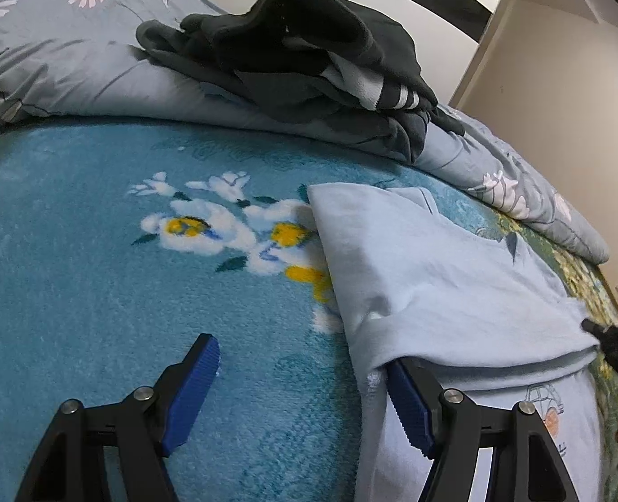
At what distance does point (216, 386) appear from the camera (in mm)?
99

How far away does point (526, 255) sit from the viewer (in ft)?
0.847

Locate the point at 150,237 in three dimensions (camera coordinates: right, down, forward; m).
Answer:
(-0.091, -0.009, 0.141)

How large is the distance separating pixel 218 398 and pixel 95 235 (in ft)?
0.385

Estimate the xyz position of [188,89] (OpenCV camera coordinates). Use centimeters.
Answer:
(-11.5, -16.0, 21.8)

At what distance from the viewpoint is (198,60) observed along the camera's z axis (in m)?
0.211

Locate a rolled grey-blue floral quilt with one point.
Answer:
(44,65)

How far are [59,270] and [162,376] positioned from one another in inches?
3.77

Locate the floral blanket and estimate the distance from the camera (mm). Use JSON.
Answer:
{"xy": [67, 272], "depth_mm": 105}

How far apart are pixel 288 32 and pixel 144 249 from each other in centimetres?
21.3

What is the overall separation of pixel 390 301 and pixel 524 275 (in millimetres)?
226

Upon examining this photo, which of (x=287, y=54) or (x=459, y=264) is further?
(x=287, y=54)

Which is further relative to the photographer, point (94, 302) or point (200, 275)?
point (200, 275)

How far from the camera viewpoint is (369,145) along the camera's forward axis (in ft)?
0.936

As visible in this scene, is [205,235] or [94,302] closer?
[94,302]

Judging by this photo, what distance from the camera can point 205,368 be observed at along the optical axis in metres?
0.092

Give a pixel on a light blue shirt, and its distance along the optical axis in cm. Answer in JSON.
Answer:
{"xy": [439, 282], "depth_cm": 15.0}

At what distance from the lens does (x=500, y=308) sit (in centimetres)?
16.0

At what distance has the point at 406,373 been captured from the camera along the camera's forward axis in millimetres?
88

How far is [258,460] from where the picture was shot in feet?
0.272
